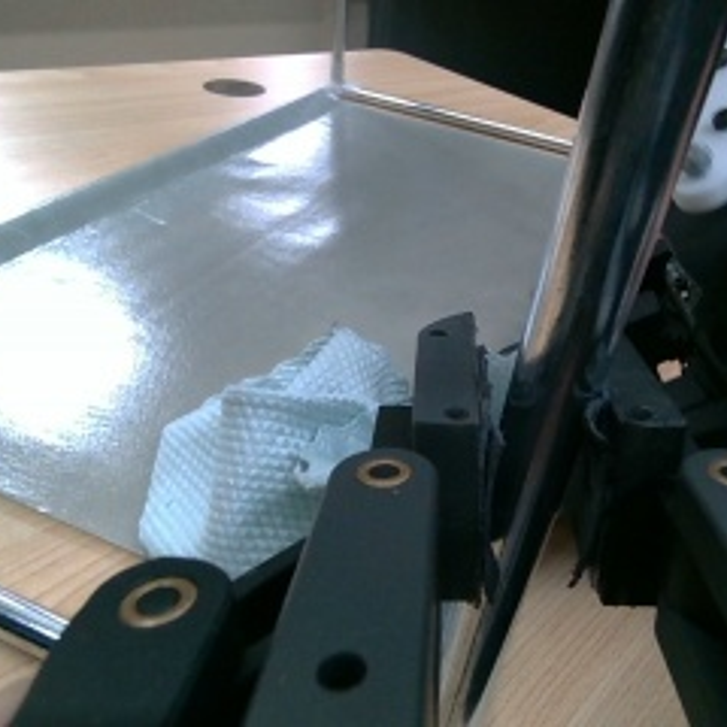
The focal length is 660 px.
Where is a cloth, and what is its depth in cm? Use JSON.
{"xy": [252, 449], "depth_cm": 16.6}
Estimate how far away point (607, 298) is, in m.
0.080
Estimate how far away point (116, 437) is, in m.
0.215
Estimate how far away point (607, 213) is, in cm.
7.5
